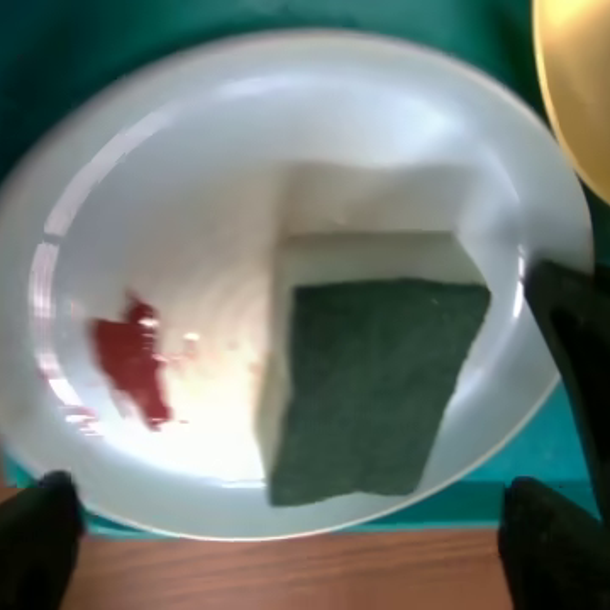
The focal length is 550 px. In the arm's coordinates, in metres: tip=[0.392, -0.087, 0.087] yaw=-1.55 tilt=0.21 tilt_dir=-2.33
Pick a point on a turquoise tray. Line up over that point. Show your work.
Turquoise tray: at (22, 53)
Where the gripper would land: (245, 255)
Offset right in the image ≈ -0.051 m
Offset up in the image ≈ 0.058 m
Image right, in the arm's axes = (cos(yaw), sin(yaw)) = (cos(-1.55), sin(-1.55)) = (0.021, -1.000)
Image up, in the arm's axes = (-sin(yaw), cos(yaw)) = (1.000, 0.021)
Move = offset right · image right + offset up · image up = -0.051 · (0.021, -1.000) + 0.058 · (1.000, 0.021) = (0.057, 0.052) m
New position = tip + move = (0.392, -0.087) + (0.057, 0.052) = (0.449, -0.035) m
Length of the move = √(0.057² + 0.052²) = 0.077 m
Lined up to begin with (within 0.02 m)? 0.077 ≥ 0.02, so no
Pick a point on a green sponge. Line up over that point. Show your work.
Green sponge: at (383, 332)
Where the gripper would land: (245, 255)
Offset right in the image ≈ 0.035 m
Offset up in the image ≈ -0.010 m
Image right, in the arm's axes = (cos(yaw), sin(yaw)) = (cos(-1.55), sin(-1.55)) = (0.021, -1.000)
Image up, in the arm's axes = (-sin(yaw), cos(yaw)) = (1.000, 0.021)
Move = offset right · image right + offset up · image up = 0.035 · (0.021, -1.000) + (-0.010) · (1.000, 0.021) = (-0.009, -0.035) m
New position = tip + move = (0.392, -0.087) + (-0.009, -0.035) = (0.383, -0.122) m
Length of the move = √((-0.009)² + (-0.035)²) = 0.036 m
Lined up to begin with (within 0.02 m)? 0.036 ≥ 0.02, so no
